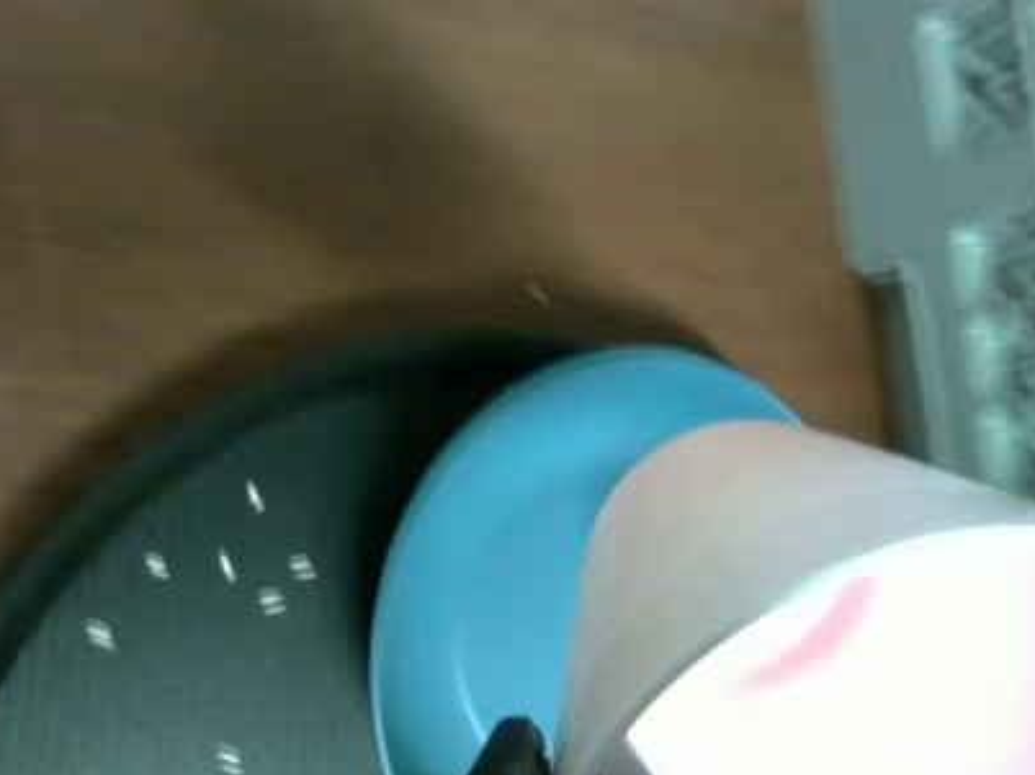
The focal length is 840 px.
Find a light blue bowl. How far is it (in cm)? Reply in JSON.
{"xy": [482, 578], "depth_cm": 29.9}
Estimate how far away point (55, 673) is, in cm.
23.6
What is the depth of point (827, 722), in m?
0.13
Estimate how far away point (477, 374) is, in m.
0.31
